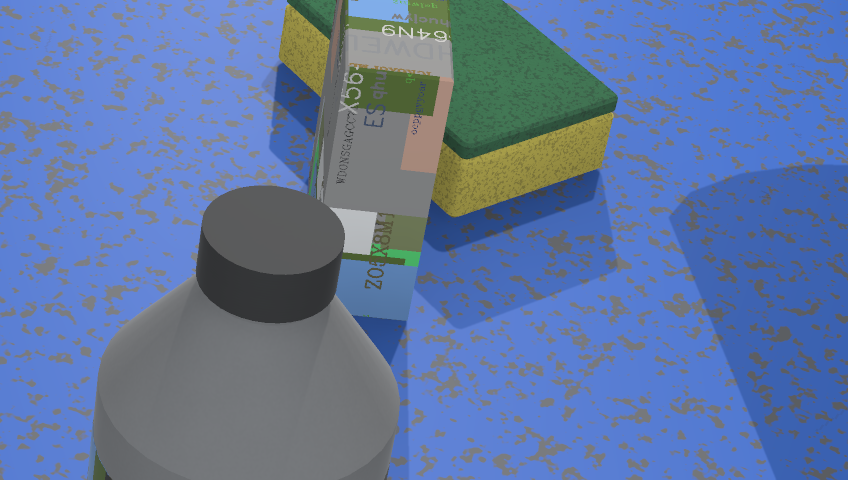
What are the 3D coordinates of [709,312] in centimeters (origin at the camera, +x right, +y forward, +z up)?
(8.6, 77.0, -2.2)

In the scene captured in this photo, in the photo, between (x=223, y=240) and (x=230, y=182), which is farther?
(x=230, y=182)

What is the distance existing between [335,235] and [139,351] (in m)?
0.05

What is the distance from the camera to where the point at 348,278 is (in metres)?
0.73

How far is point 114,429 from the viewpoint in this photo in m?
0.54

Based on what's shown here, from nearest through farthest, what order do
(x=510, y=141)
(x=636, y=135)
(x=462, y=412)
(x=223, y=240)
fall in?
(x=223, y=240)
(x=462, y=412)
(x=510, y=141)
(x=636, y=135)

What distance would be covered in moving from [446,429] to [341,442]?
0.561 ft

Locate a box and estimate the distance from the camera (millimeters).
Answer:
[382, 143], 704 millimeters

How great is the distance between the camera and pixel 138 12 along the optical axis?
33.46 inches

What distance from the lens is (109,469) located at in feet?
1.81

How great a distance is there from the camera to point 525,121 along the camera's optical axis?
30.81 inches

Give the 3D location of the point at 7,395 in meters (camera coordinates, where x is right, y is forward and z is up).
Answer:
(-0.113, 0.693, -0.042)

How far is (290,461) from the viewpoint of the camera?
1.755 feet

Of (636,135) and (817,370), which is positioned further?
(636,135)

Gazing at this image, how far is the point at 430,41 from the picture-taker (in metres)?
0.70

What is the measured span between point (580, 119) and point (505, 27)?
4.7cm

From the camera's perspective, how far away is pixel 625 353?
0.75 meters

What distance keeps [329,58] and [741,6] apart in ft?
0.70
